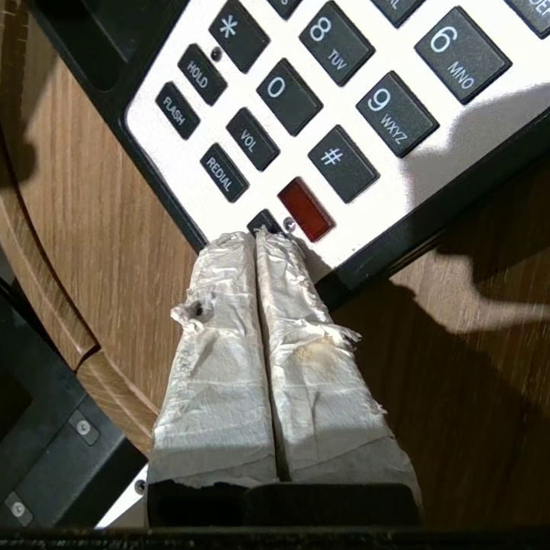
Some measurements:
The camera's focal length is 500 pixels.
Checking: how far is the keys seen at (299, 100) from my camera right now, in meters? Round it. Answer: 0.13 m
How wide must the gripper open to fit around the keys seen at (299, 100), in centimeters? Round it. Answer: 1 cm
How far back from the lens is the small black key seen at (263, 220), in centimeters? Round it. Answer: 14 cm
